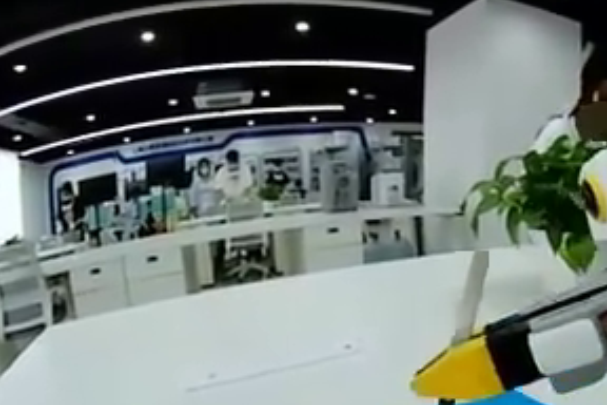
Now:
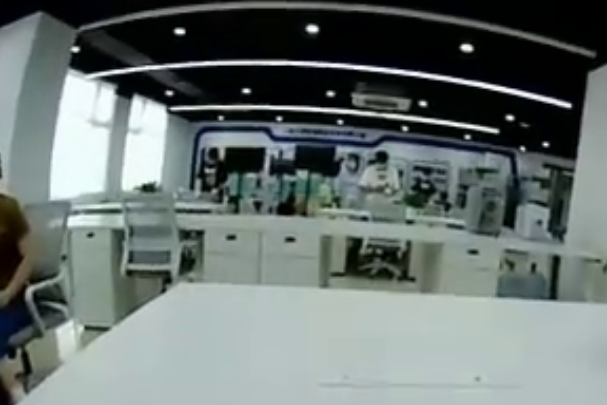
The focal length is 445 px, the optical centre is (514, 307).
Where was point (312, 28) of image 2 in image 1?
[148, 36]
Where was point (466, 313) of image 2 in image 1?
[331, 284]
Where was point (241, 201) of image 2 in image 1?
[101, 234]
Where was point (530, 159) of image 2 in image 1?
[378, 130]
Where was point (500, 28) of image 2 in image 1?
[334, 0]
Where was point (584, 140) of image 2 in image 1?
[430, 100]
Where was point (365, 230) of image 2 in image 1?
[225, 232]
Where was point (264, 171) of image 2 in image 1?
[119, 198]
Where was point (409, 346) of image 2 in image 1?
[275, 331]
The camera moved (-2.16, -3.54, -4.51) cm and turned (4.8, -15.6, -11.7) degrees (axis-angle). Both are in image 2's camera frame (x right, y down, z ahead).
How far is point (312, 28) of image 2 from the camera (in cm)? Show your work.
In image 1: (148, 36)
Lens distortion: too large to triangulate
Depth by eye ≈ 319.3 cm
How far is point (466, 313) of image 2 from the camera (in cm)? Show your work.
In image 1: (331, 284)
Lens distortion: too large to triangulate
Depth by eye ≈ 106.6 cm
